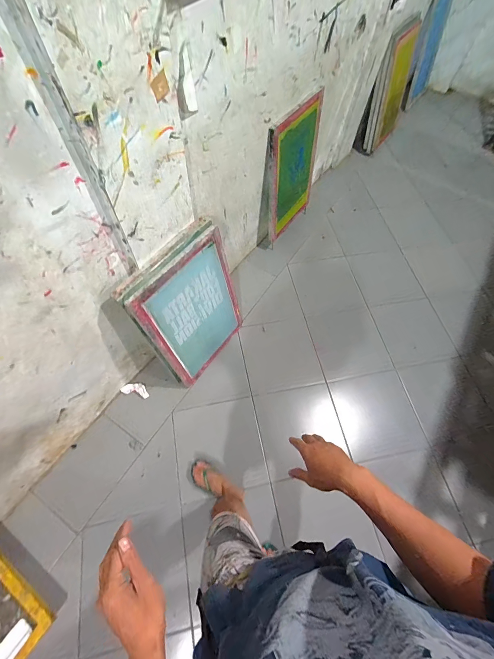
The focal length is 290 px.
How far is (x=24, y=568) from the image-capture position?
110.3cm

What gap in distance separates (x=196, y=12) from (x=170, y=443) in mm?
1504

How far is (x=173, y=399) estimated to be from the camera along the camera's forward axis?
1.47 metres

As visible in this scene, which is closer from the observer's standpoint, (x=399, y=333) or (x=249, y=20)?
(x=249, y=20)

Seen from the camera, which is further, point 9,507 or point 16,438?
point 9,507

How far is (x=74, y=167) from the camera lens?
0.69 meters

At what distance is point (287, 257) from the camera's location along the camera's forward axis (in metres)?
2.05

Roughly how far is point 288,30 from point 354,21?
600mm

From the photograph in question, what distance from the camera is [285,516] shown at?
1.27 m

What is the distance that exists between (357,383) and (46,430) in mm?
1509

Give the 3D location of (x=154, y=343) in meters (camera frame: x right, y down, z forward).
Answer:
(-0.363, 0.057, 1.154)

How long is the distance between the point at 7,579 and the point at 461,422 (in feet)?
6.78

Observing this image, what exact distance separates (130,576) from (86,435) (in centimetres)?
116.7

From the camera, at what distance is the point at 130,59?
2.044 ft

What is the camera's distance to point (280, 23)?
0.97 metres

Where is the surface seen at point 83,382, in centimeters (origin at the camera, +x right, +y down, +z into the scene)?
(-66.0, 21.5, 118.7)

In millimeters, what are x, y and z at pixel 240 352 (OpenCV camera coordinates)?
(-33, 126, 1618)

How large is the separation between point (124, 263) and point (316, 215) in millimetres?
1414

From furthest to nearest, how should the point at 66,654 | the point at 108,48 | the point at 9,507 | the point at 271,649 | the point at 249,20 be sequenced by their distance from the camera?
1. the point at 9,507
2. the point at 66,654
3. the point at 249,20
4. the point at 108,48
5. the point at 271,649

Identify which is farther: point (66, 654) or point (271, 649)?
point (66, 654)

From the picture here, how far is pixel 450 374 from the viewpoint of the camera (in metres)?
1.57

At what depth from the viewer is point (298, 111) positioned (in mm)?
1358

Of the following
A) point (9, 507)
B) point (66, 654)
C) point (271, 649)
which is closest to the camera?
point (271, 649)
